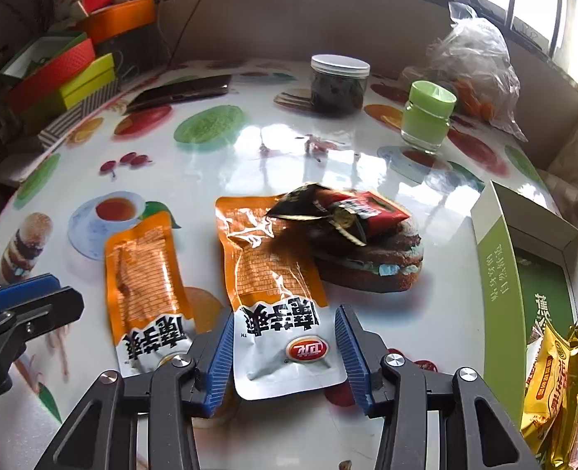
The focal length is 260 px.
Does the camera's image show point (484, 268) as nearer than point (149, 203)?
Yes

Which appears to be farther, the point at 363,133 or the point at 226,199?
the point at 363,133

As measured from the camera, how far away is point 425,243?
0.157 m

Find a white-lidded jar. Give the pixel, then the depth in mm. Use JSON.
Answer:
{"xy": [338, 87], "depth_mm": 253}

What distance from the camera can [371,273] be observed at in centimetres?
14.3

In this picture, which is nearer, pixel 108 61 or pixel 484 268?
pixel 484 268

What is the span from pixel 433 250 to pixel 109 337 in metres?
0.213

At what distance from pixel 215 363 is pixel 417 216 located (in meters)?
0.165

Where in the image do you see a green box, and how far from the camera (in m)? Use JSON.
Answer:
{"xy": [497, 278], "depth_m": 0.118}

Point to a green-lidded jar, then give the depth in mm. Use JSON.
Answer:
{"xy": [427, 116], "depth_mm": 209}

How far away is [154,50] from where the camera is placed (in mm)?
458

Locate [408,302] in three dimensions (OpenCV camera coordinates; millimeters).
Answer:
(68, 38, 131)

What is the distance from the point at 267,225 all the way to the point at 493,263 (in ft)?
0.491

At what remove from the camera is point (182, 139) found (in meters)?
0.232

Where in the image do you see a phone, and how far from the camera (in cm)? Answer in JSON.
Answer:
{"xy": [178, 92], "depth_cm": 30.1}

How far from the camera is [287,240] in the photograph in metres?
0.145

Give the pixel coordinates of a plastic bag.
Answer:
[476,71]

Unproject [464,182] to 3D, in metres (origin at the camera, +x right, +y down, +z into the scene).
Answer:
(0.174, -0.054, 0.204)

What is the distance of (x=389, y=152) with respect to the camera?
0.731 feet

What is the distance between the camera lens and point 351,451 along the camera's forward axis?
83 millimetres

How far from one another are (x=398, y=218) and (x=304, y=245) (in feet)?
0.212

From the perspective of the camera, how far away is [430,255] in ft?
0.495
